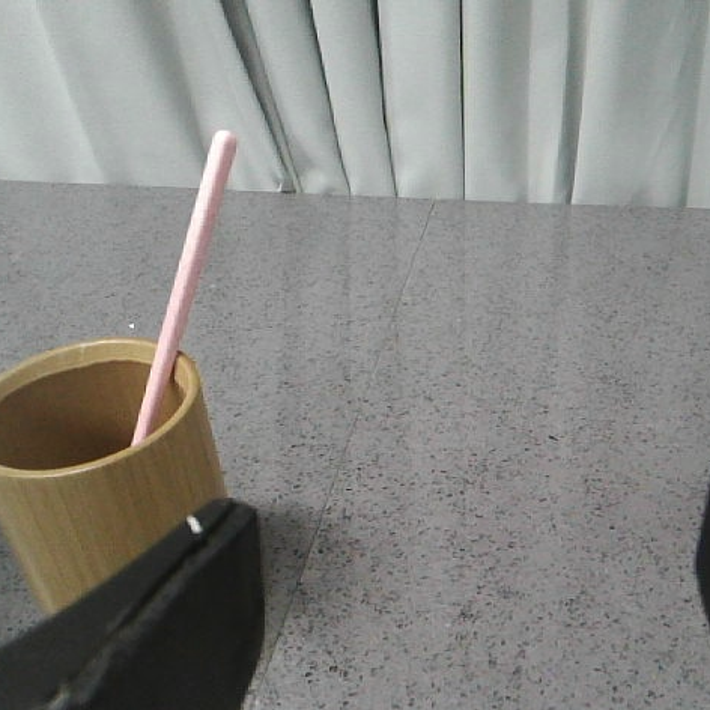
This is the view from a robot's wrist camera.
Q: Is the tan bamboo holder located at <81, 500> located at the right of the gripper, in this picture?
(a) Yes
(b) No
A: b
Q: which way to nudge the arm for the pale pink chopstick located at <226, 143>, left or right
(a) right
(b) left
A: b
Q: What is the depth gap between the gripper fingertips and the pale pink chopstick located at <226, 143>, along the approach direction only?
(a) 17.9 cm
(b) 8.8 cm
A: a
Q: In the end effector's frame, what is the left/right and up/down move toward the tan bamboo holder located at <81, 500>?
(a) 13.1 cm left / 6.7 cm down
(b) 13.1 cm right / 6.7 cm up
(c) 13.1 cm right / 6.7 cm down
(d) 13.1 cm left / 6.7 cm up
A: a
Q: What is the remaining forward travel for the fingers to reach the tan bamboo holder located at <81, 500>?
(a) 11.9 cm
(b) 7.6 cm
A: a
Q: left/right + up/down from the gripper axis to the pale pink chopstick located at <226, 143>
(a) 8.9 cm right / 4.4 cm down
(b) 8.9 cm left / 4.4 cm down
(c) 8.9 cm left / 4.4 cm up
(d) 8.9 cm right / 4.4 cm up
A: c
